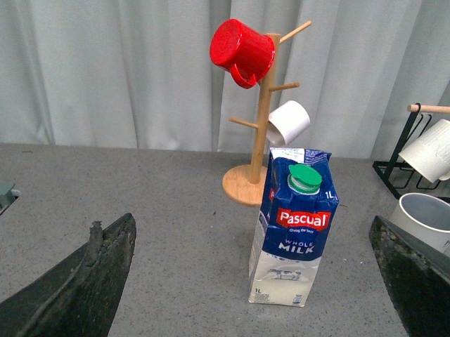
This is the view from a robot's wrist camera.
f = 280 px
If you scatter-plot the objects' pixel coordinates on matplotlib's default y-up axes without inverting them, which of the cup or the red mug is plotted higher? the cup
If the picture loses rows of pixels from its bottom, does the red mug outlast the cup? yes
